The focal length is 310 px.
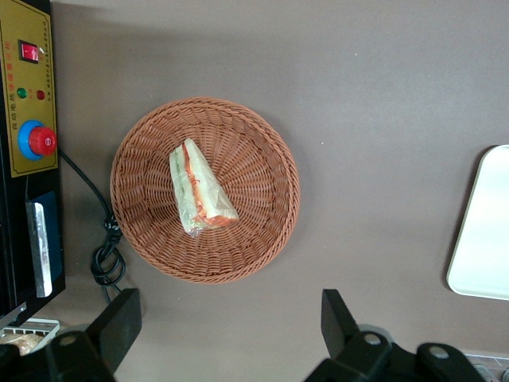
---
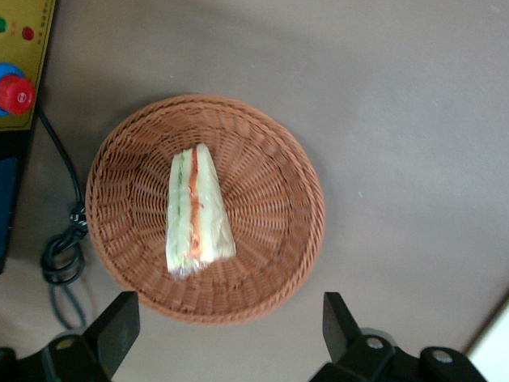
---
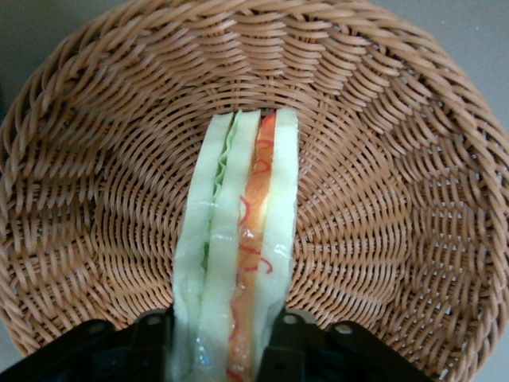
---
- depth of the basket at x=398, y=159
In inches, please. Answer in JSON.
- {"estimate_in": 7.4}
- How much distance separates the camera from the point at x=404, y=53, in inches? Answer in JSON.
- {"estimate_in": 5.5}
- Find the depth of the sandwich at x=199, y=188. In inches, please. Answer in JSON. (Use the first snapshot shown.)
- {"estimate_in": 16.6}
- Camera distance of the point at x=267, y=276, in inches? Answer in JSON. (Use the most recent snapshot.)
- {"estimate_in": 4.8}
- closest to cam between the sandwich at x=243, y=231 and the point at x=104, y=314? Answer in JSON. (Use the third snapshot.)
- {"estimate": "sandwich at x=243, y=231"}
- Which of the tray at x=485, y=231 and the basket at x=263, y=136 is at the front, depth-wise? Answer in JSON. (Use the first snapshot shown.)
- {"estimate": "basket"}
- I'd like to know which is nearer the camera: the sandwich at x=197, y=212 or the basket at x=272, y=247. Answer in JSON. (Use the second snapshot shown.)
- {"estimate": "sandwich"}
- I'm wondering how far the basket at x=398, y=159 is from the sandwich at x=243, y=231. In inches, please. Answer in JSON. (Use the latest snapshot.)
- {"estimate_in": 4.6}
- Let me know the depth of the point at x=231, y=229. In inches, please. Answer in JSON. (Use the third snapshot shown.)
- {"estimate_in": 5.0}
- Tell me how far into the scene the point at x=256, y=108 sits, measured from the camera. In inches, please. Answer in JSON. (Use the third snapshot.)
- {"estimate_in": 7.4}
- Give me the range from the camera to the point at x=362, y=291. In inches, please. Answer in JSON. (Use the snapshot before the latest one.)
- {"estimate_in": 17.5}
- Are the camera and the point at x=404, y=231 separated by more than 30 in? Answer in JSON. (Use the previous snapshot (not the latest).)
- {"estimate": false}
